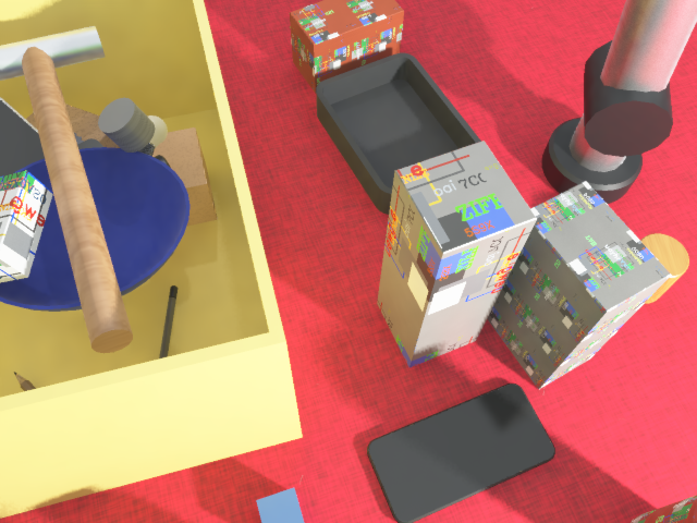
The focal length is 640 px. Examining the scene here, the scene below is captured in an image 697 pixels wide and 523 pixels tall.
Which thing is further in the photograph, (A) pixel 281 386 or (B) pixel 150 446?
(B) pixel 150 446

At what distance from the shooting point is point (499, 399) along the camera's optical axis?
0.575 m

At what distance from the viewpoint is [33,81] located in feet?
1.703

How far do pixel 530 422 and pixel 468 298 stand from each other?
14.6cm

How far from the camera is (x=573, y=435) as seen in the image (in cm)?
56.9

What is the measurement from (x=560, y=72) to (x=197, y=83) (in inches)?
17.05

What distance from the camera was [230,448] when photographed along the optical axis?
0.531m

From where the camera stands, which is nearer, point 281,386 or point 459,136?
point 281,386

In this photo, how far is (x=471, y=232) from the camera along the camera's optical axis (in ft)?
1.374

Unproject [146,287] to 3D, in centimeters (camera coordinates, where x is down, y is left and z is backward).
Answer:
(2.5, 19.7, -62.8)

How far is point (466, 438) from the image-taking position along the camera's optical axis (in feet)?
1.828

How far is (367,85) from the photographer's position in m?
0.753

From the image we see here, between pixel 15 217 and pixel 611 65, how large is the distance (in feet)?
1.631

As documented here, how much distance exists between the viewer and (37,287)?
1.613 feet

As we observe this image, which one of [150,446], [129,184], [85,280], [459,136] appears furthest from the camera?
[459,136]

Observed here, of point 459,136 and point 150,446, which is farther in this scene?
point 459,136

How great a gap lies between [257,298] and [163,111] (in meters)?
0.257

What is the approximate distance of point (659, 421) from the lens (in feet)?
1.891

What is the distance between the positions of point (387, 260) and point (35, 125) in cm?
36.9

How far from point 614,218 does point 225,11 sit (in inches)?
22.67

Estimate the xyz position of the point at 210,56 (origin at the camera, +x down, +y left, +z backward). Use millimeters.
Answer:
(-154, 103, -482)

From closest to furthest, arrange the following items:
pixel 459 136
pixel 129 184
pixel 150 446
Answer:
pixel 150 446 → pixel 129 184 → pixel 459 136

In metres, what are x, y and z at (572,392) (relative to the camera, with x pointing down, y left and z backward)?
(0.120, -0.204, -0.588)
